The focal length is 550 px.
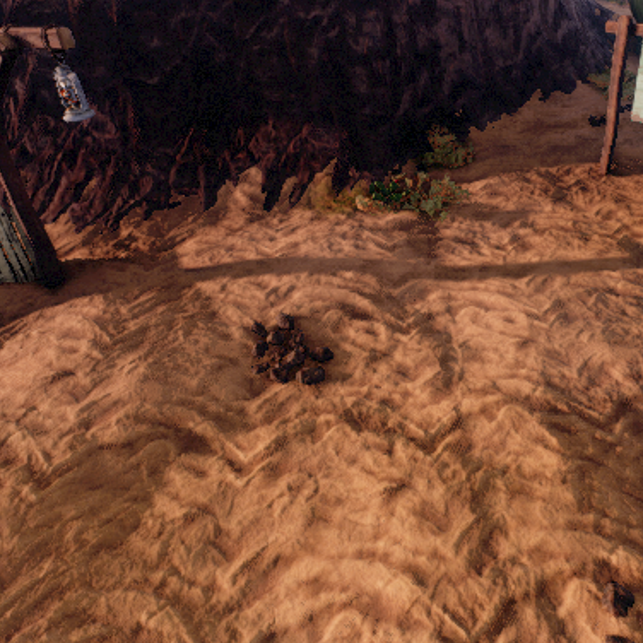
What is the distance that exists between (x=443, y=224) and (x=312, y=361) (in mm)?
2956

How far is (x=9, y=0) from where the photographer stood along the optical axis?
772cm

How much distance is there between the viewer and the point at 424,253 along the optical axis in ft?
21.3

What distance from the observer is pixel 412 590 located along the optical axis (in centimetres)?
351

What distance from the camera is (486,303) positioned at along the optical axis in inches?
223

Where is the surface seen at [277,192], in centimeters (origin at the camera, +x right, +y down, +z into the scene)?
(-59, -185, 765)

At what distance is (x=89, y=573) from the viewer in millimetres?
3996

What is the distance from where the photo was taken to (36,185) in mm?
7699

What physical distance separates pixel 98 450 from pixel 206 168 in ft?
14.5

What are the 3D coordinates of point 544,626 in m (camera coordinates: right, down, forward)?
(1.28, 1.69, 3.26)

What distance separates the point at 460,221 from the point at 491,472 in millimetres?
3906

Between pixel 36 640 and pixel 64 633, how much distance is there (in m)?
0.15

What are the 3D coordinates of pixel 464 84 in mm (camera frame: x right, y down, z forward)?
(2730, -4535, 9657)

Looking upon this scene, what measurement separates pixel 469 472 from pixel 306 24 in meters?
7.12

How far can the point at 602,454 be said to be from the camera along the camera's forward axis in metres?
4.05

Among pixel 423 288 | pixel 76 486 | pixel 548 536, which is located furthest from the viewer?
pixel 423 288

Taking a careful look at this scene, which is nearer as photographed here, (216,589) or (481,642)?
(481,642)

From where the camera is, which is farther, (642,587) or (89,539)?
(89,539)

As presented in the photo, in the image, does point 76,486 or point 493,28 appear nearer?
point 76,486

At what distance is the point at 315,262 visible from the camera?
6.26 m

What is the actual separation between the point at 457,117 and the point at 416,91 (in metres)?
0.94

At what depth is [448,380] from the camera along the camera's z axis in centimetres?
485

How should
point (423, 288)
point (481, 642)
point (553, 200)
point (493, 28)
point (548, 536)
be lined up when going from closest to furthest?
1. point (481, 642)
2. point (548, 536)
3. point (423, 288)
4. point (553, 200)
5. point (493, 28)
